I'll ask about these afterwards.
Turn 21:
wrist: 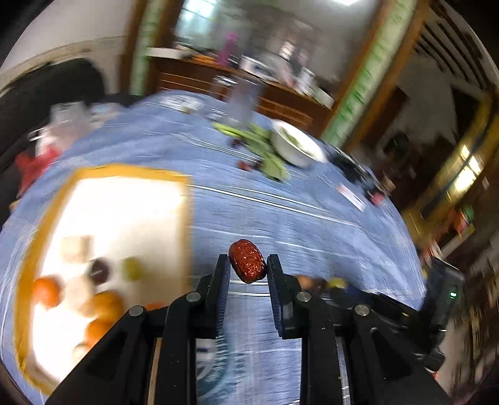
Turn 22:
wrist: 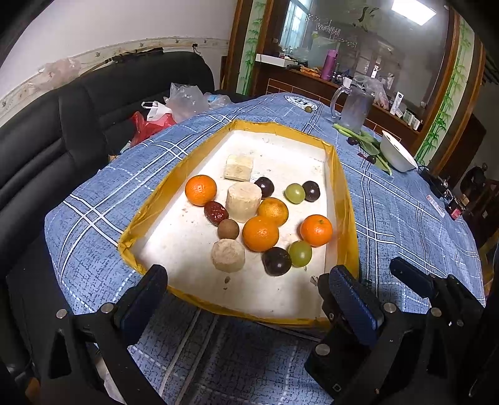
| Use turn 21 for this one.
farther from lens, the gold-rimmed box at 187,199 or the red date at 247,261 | The gold-rimmed box. |
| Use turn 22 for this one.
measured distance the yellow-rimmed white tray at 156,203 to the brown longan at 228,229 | 7.4 cm. |
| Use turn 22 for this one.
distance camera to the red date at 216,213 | 19.0 cm. |
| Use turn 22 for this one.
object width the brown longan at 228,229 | 2.1 cm. |
